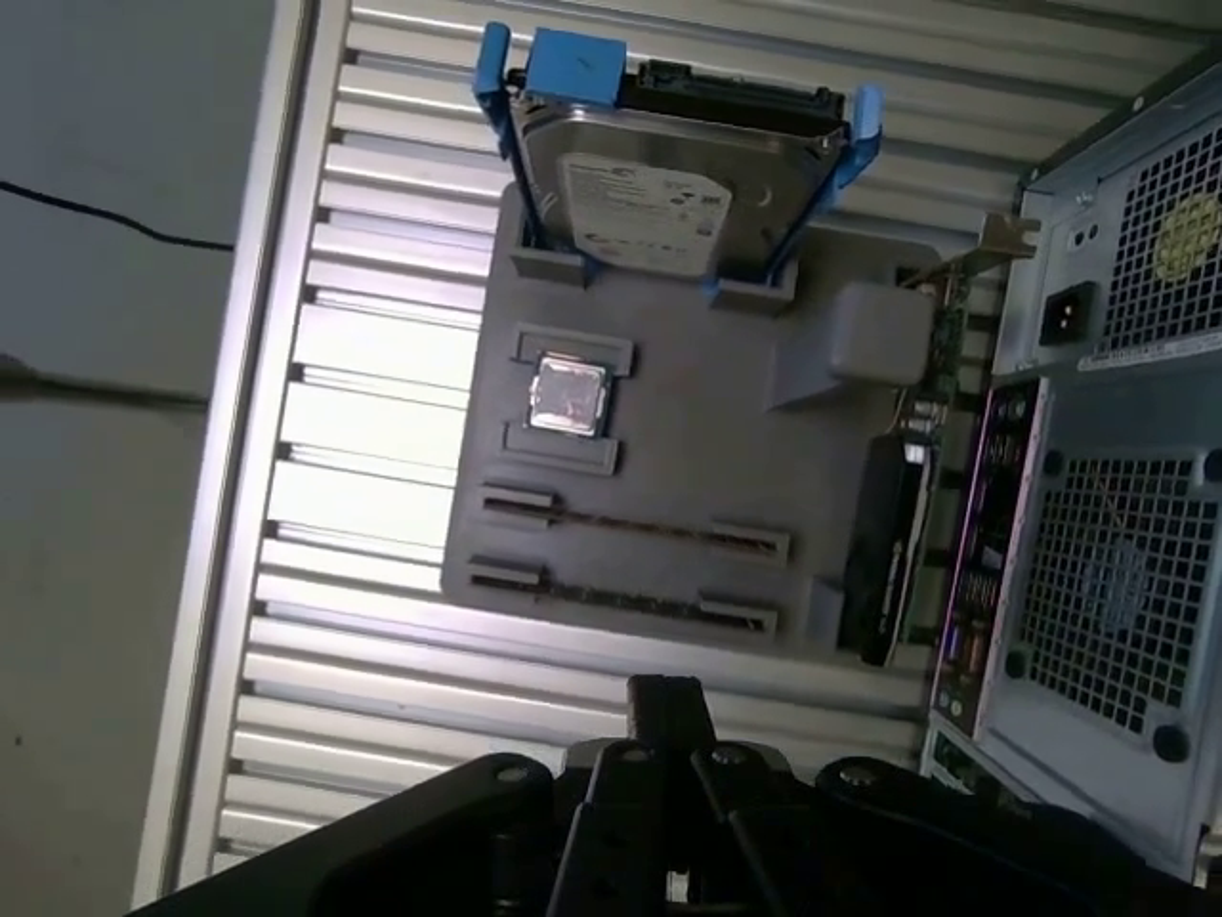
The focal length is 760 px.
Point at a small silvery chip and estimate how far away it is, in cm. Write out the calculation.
Pixel: (566, 386)
Endpoints: (562, 433), (575, 357)
Size in pixels = sqrt((575 - 562)^2 + (433 - 357)^2) = 77 px
Actual size ≈ 3.6 cm
Distance from the camera = focal length * actual size / size in pixels = 760 * 3.6 / 77 = 35.5 cm
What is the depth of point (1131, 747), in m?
0.23
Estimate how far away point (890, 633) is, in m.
0.29
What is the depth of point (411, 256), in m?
0.37
